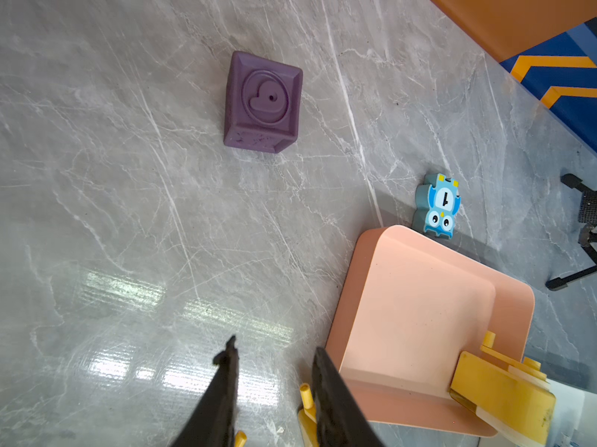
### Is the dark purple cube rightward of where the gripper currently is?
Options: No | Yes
No

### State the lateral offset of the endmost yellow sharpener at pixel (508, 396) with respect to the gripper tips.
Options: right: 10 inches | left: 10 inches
right: 10 inches

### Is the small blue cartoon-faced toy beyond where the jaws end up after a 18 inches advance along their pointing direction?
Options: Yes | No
No

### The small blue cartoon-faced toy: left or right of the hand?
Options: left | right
right

